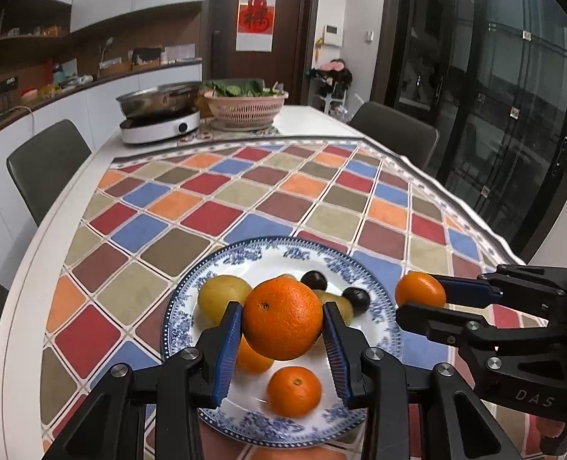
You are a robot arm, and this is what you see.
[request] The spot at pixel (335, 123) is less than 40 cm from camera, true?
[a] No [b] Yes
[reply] a
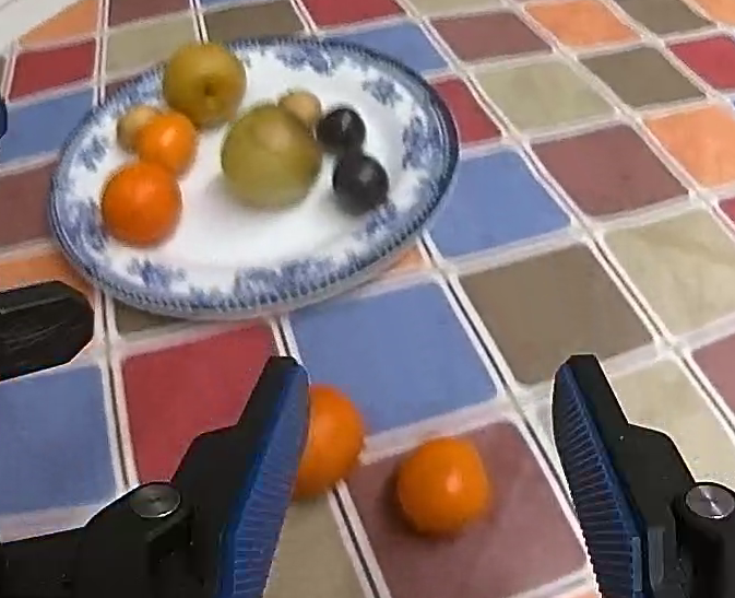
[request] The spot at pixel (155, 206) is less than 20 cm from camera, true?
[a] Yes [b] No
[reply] b
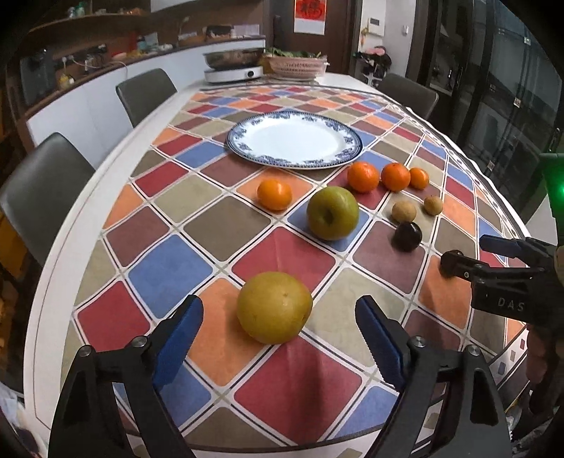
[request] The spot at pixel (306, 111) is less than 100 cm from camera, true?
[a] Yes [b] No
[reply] a
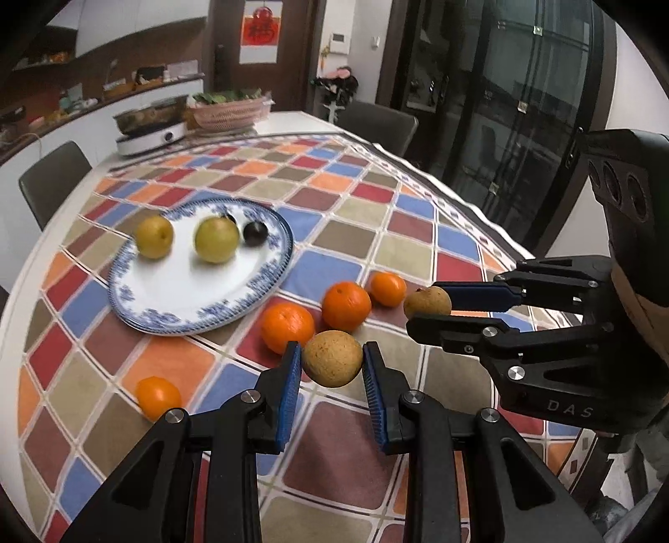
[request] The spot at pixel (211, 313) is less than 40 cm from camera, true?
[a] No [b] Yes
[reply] b
